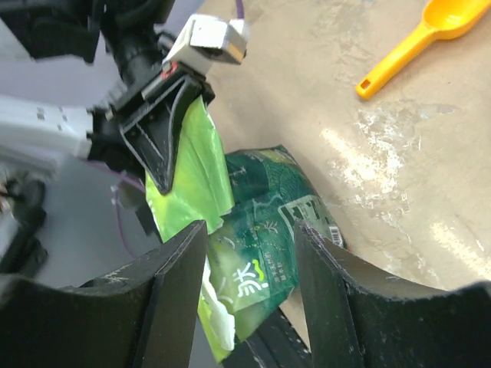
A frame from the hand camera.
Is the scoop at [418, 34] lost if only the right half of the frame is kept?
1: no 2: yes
1
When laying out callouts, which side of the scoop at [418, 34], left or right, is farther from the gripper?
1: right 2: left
1
